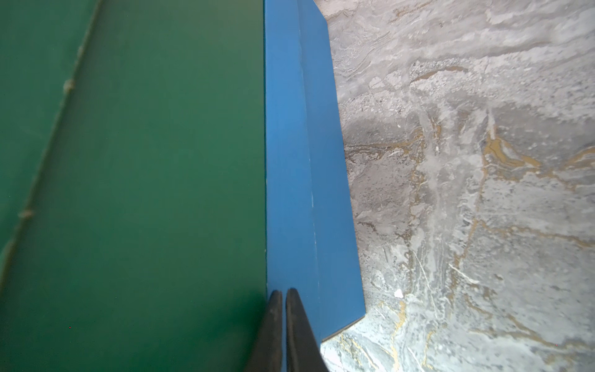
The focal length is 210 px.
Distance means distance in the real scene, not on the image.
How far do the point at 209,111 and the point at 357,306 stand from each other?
0.175 m

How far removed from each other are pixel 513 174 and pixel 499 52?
0.298 feet

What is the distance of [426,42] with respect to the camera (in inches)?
7.79

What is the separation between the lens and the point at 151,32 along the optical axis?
7.6cm

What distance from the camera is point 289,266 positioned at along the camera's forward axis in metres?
0.115

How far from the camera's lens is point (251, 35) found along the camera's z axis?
5.03 inches

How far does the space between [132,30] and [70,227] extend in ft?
0.202

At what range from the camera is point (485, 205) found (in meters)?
0.147

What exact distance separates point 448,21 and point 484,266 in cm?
19.6

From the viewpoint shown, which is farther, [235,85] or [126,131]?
[235,85]

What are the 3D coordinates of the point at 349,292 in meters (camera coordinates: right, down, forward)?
(0.051, 0.081, 0.166)

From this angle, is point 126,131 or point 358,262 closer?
point 126,131

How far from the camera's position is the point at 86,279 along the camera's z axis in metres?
0.052

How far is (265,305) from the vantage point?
0.098m

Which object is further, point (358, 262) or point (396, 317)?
point (358, 262)

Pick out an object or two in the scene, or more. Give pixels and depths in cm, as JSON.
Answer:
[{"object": "blue box", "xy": [299, 161], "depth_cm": 14.3}, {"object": "green box", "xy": [160, 161], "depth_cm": 7.0}]

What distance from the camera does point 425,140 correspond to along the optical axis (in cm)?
18.0

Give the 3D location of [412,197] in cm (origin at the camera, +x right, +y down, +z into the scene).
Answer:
(10.8, 1.1, 17.8)
